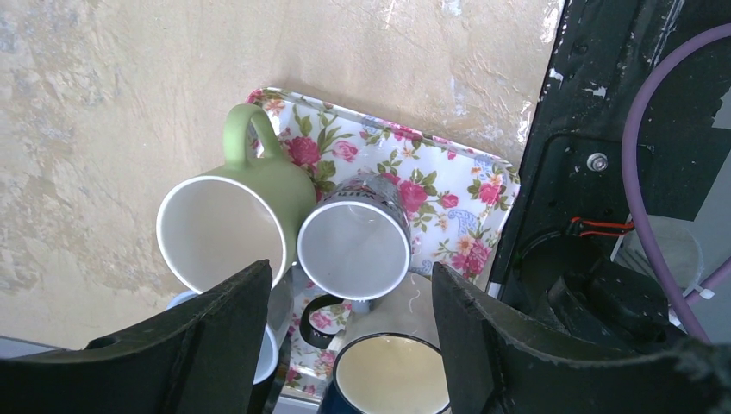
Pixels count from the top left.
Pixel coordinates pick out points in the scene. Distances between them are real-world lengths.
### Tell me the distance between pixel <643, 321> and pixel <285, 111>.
26 cm

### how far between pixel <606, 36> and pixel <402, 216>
17 cm

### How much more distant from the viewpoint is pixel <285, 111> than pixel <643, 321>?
11 cm

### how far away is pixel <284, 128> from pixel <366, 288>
14 cm

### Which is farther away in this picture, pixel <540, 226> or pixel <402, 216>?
pixel <540, 226>

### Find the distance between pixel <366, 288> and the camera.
23 cm

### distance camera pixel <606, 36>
23 cm

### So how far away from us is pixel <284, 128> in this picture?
29 cm

